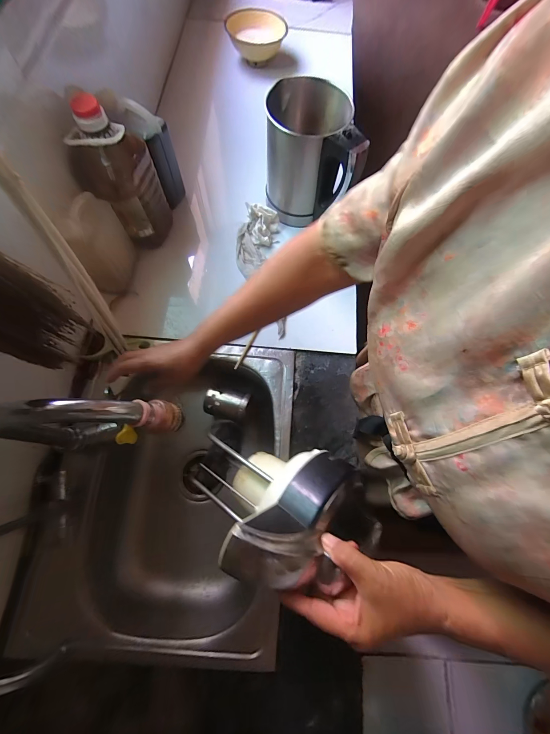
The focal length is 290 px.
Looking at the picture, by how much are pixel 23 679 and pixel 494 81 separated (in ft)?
1.650

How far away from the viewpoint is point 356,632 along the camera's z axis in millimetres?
244

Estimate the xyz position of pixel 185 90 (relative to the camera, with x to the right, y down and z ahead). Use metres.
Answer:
(-0.330, -1.018, 1.080)

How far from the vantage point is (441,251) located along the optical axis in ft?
0.658

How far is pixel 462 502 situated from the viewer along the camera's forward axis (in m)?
0.216

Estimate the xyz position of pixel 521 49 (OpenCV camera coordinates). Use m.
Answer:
(0.125, -0.160, 0.146)

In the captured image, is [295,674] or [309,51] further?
[309,51]

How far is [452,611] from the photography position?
0.246m

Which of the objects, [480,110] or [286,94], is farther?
[286,94]

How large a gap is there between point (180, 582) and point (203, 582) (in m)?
0.045

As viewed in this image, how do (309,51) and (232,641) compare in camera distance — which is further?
(309,51)

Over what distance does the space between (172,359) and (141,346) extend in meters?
0.237

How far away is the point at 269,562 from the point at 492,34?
1.377 feet

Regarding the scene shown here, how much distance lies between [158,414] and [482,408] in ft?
1.018

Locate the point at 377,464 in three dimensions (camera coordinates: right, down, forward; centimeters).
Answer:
(14.6, 14.0, 40.8)

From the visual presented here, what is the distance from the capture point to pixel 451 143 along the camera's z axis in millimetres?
177

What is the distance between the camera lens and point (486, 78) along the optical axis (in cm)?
15.7

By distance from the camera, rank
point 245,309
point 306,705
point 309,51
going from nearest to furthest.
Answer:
point 245,309 < point 306,705 < point 309,51

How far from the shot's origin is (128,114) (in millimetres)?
567

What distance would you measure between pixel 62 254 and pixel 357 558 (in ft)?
1.657

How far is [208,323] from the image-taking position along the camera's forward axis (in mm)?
380

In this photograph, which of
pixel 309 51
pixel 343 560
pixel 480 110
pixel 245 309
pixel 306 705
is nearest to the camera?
pixel 480 110

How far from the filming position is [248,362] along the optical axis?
0.599 metres
